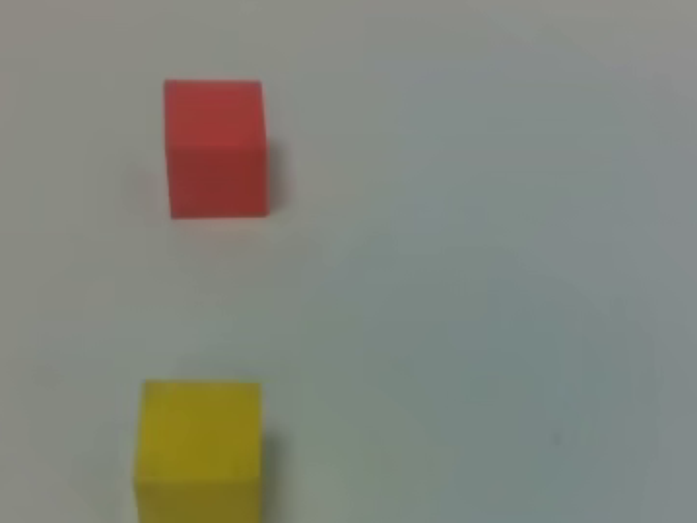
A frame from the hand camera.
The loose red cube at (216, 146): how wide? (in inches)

Approximately 1.6 inches.

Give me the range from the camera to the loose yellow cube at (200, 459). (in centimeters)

Roughly 38.3 centimeters from the viewpoint.

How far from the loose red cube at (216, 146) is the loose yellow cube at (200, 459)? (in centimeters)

Estimated: 15.3 centimeters.

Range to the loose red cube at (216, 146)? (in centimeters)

Approximately 47.6 centimeters.

